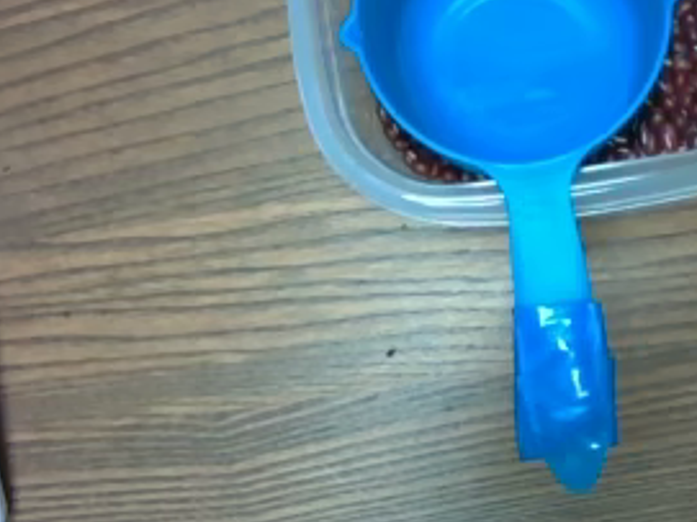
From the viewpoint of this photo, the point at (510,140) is 0.250 metres away.
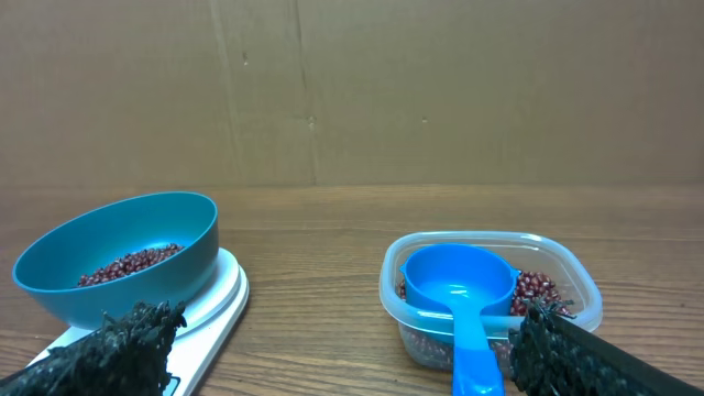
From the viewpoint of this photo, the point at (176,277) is 0.295 metres away.
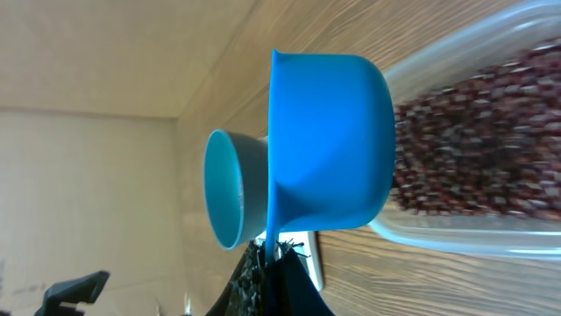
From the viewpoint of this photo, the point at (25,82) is 0.720 metres away.
